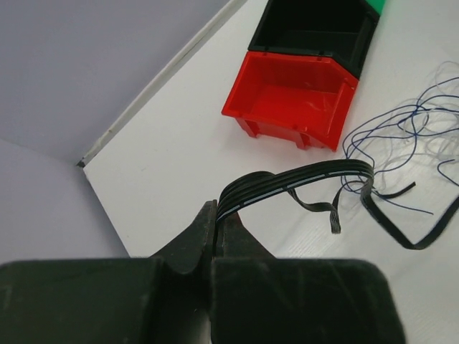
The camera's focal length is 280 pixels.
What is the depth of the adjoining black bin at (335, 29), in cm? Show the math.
True span ≈ 17.8 cm
Opposite edges: (263, 14), (370, 41)
Apparent span = √((370 - 263)² + (41 - 14)²) = 110 px
Distance = focal length · true span / apparent span = 280 · 17.8 / 110 = 45.3 cm
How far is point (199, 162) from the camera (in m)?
0.529
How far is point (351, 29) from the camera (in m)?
0.478
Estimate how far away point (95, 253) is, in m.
0.489
